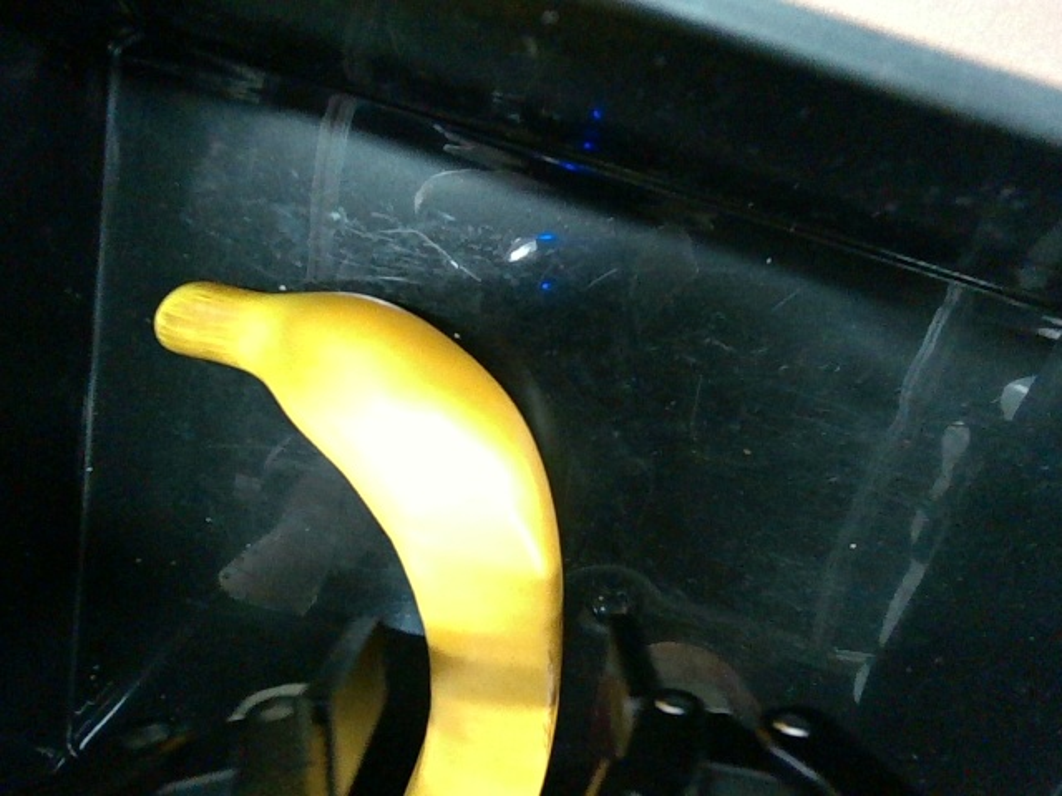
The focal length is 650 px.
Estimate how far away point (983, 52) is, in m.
0.135
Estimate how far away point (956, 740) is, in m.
0.191
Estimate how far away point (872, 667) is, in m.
0.185
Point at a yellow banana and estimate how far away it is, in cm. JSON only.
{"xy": [418, 427], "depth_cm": 13.5}
